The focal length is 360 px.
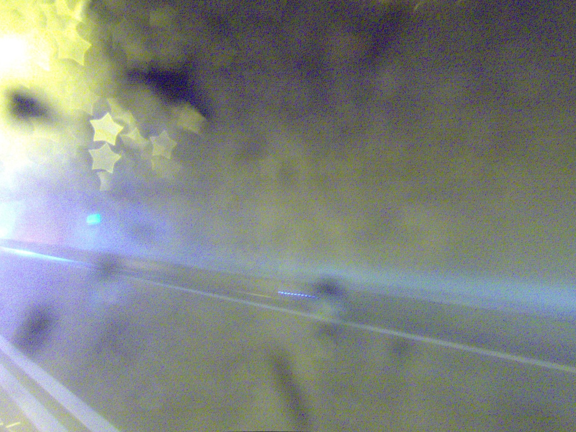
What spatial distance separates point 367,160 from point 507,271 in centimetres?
281

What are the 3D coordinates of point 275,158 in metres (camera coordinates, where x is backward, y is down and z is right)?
(-8.11, -1.27, -0.28)

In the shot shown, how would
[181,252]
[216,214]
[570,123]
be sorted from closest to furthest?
[570,123], [216,214], [181,252]

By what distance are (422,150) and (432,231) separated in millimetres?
1318

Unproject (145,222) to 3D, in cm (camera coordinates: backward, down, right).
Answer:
(-1181, 21, -478)

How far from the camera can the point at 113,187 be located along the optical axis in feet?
43.1

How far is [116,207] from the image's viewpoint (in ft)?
43.3

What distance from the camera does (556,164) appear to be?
509 centimetres

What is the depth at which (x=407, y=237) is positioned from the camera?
629cm

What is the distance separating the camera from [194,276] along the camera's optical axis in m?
10.0

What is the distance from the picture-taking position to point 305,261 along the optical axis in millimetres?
7544

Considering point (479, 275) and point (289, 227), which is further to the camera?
point (289, 227)

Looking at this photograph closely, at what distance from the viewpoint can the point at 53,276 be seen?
932 cm

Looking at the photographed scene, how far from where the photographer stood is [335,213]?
7.21m

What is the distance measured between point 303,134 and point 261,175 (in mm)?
1468

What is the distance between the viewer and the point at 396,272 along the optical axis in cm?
630

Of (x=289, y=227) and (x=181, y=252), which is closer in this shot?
(x=289, y=227)

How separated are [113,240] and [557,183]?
42.6ft

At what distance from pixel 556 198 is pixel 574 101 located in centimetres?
124

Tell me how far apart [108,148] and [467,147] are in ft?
38.6

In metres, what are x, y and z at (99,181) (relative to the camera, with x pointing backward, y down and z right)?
(-13.78, -1.33, -7.42)

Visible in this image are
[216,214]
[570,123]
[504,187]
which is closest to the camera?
[570,123]
